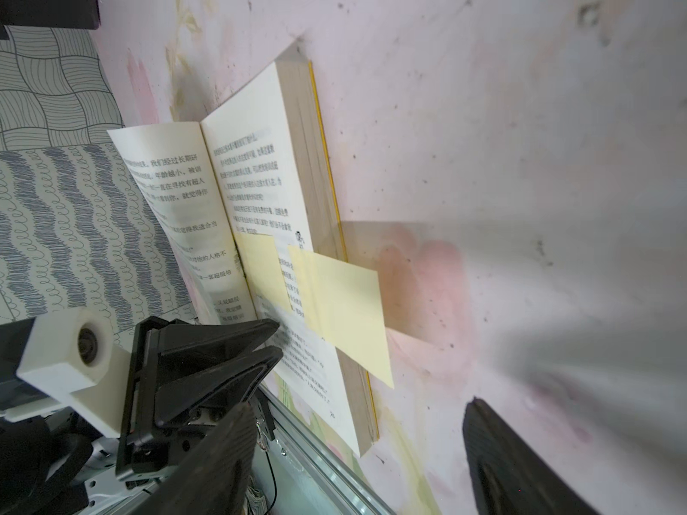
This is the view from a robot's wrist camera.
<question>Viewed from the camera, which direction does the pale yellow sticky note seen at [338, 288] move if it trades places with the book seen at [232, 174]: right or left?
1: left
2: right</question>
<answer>1</answer>
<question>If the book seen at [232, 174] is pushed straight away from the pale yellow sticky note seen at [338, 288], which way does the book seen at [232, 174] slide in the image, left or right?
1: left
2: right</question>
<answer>1</answer>
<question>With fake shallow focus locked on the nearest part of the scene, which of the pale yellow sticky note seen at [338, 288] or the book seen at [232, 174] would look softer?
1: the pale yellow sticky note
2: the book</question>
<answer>2</answer>
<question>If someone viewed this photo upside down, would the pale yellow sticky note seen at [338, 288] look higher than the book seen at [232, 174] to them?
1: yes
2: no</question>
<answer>1</answer>
